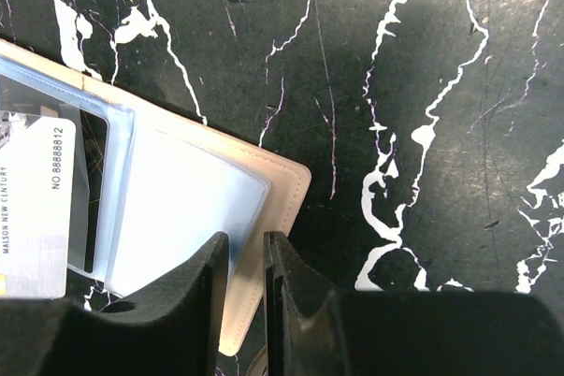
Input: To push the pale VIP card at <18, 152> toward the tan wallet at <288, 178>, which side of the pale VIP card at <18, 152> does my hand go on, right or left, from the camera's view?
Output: left
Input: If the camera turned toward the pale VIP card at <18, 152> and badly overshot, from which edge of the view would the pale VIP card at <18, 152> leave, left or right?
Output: right
